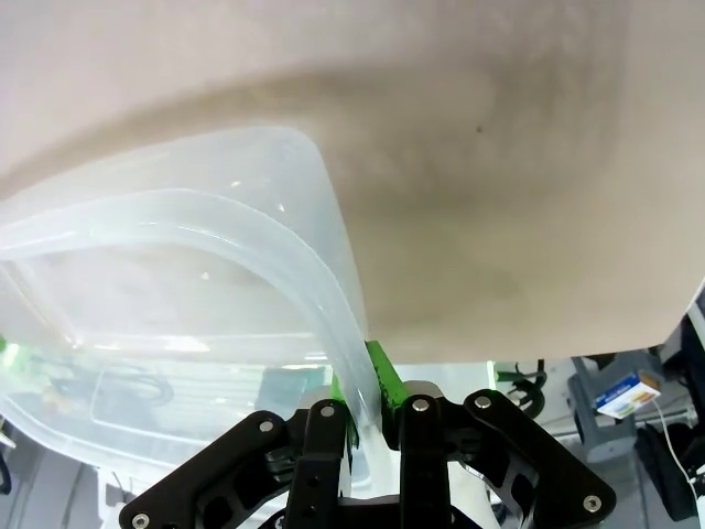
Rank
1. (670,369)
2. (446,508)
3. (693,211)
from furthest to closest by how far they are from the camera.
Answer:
(670,369) → (693,211) → (446,508)

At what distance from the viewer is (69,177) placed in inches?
7.46

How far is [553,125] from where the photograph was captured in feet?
0.507

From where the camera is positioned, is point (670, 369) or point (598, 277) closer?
point (598, 277)

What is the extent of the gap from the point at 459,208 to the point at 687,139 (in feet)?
0.433

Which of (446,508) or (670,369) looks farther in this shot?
(670,369)

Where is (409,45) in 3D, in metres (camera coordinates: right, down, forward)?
(0.022, -0.089, 0.139)

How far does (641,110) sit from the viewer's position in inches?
5.52

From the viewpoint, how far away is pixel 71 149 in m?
0.179

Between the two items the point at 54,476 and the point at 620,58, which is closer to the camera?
the point at 620,58

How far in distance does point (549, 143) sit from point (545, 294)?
103 millimetres

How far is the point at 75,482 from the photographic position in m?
2.259

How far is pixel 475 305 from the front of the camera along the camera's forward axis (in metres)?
0.239

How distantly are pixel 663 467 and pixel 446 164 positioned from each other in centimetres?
229.4

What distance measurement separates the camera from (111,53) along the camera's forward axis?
0.142 m

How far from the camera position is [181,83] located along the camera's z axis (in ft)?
0.508

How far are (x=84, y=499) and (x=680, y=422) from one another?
4.179 metres

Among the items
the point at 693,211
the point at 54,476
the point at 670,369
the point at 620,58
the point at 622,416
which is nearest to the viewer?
the point at 620,58

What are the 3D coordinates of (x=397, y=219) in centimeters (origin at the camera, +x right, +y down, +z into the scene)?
(2.2, -2.7, 20.0)

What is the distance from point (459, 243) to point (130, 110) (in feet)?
0.599

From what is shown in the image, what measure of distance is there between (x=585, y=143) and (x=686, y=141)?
64 millimetres

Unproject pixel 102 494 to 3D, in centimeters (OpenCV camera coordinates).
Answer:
(-72.0, 63.8, 86.4)

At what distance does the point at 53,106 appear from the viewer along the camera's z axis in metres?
0.160
